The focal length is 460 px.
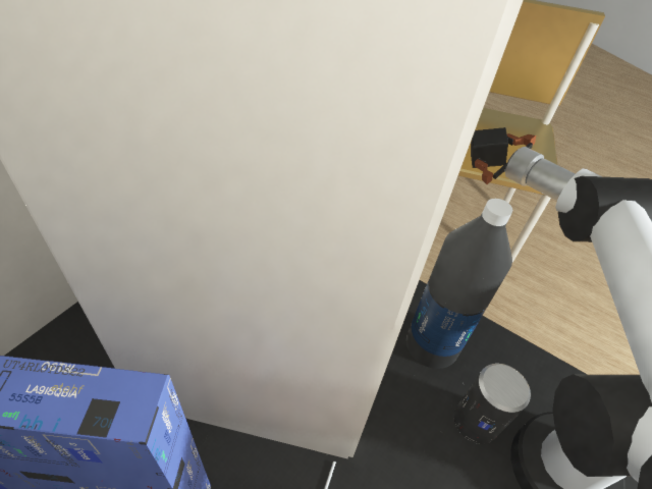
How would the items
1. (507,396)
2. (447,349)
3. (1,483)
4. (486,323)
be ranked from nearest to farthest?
1. (1,483)
2. (507,396)
3. (447,349)
4. (486,323)

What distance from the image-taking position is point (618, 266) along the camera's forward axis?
2.011ft

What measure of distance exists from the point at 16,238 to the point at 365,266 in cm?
52.4

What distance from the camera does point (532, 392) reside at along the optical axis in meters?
0.72

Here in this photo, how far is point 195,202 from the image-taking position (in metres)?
0.33

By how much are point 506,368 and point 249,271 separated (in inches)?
16.03

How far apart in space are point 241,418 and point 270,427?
3.9cm

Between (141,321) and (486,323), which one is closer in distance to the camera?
(141,321)

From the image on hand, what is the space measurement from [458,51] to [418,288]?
0.66 meters

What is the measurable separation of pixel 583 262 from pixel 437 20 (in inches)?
77.47

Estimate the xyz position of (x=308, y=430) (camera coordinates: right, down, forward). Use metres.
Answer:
(-0.023, 0.236, 0.590)

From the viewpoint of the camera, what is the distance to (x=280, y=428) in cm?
60.5

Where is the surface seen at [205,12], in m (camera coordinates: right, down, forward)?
(-0.059, -0.113, 0.226)

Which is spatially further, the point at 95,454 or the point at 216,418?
the point at 216,418

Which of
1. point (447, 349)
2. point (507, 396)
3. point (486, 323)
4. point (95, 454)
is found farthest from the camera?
point (486, 323)

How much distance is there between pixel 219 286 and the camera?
396mm

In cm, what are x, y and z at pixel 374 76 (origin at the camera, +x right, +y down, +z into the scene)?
(2.4, -8.4, 23.2)

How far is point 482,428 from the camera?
2.042 ft

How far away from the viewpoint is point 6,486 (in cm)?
46.2

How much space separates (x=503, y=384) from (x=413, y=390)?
15.5cm

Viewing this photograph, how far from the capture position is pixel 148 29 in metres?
0.24

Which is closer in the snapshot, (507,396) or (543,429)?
(507,396)

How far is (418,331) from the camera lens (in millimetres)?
705
